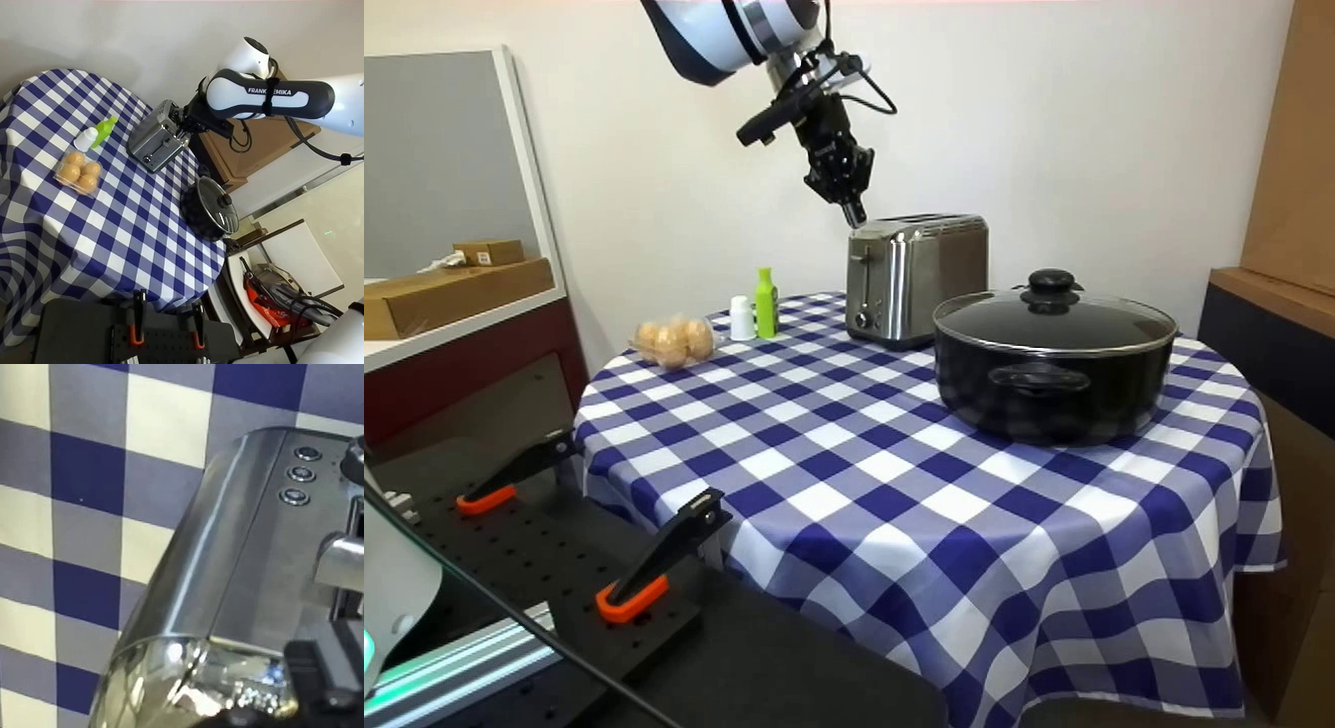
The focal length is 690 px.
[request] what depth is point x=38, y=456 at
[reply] about 395 mm
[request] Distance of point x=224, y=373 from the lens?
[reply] about 343 mm
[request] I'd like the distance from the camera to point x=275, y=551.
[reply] about 246 mm
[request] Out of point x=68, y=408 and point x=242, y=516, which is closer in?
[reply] point x=242, y=516
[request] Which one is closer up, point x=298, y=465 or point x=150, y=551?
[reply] point x=298, y=465
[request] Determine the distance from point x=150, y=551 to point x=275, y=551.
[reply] about 165 mm
